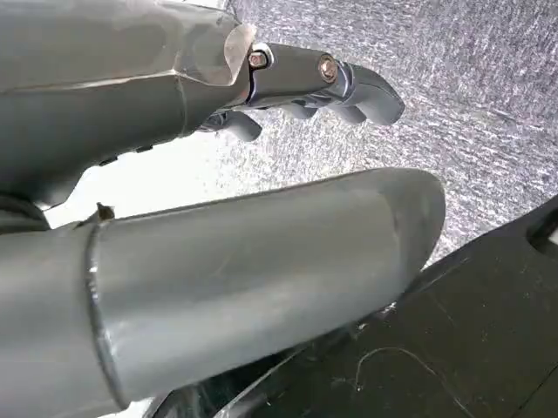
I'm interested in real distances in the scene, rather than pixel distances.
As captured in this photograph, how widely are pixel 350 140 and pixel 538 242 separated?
65.3 cm

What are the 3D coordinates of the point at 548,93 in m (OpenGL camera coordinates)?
(0.382, 0.164, -0.513)

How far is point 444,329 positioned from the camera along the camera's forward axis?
0.360ft

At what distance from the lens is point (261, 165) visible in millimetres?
1012

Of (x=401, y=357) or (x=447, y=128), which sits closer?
(x=401, y=357)

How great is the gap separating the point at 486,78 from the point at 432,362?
61.2 cm

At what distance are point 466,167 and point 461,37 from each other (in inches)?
8.65

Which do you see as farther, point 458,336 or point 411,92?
point 411,92

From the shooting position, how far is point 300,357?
10.6 centimetres

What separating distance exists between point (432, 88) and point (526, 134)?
182 mm

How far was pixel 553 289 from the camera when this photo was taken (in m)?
0.120

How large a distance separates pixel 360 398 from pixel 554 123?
0.575m

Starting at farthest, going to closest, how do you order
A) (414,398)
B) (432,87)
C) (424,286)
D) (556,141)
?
(432,87) > (556,141) > (424,286) > (414,398)

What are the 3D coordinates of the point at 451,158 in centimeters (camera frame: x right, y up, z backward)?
(29.1, 8.5, -62.4)

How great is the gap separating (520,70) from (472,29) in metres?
0.113

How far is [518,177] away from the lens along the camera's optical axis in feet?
1.785

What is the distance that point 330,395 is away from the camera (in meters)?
0.097

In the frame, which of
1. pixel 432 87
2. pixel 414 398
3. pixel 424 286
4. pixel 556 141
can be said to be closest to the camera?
pixel 414 398

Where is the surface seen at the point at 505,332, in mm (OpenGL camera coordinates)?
(67, -37, -108)

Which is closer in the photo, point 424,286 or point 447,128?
point 424,286

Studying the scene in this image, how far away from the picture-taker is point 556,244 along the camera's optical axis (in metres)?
0.168

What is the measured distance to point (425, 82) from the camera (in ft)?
2.178

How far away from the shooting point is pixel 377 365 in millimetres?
102
